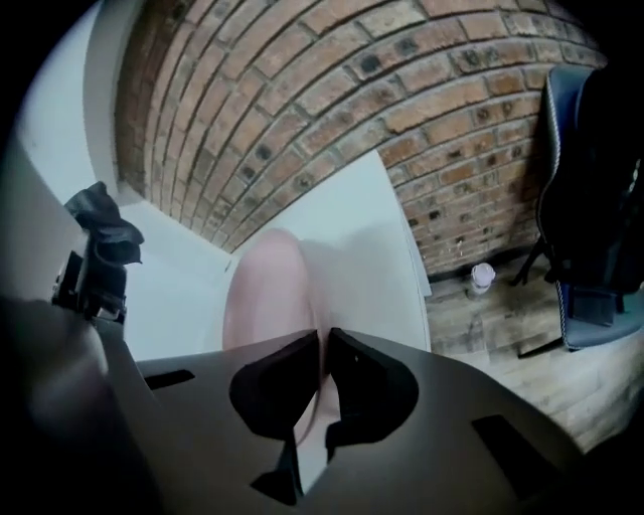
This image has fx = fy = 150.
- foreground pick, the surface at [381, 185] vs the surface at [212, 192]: The surface at [381, 185].
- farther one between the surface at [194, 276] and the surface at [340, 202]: The surface at [194, 276].
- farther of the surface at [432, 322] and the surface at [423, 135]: The surface at [432, 322].
